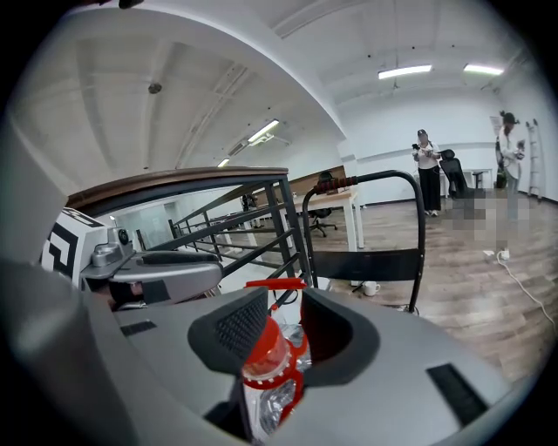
Measured from the camera, the point at (226, 126) is 10.9 feet away.
For the point at (343, 113) versus the point at (296, 321), closer to the camera is the point at (296, 321).
The point at (325, 198) and the point at (359, 113) sit about 13.3 feet from each other.
Taking depth into account, the point at (374, 219) and the point at (226, 126) are 15.6 feet apart.
Of the point at (279, 164) and the point at (359, 113), the one nearer the lens is the point at (359, 113).
Ranking the point at (374, 219) and the point at (325, 198) by depth, the farther comes out as the point at (374, 219).
In the real scene, the point at (296, 321) and the point at (279, 164) are separated by 17.4 feet, point to point.
